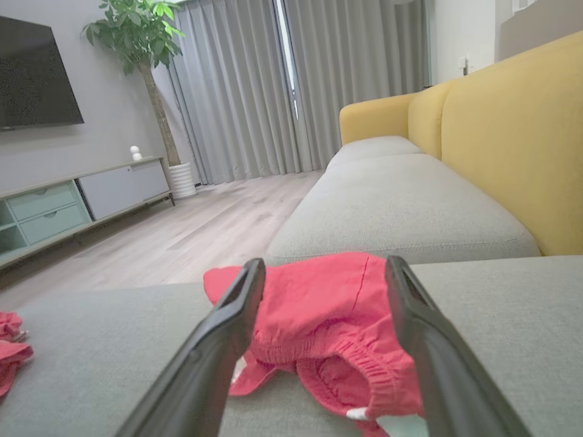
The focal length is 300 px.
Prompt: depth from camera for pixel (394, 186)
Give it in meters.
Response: 0.852 meters

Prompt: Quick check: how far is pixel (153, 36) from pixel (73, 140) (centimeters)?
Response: 121.8 centimeters

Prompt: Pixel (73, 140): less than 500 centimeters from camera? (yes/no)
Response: yes

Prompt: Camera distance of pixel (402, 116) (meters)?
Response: 2.491 meters

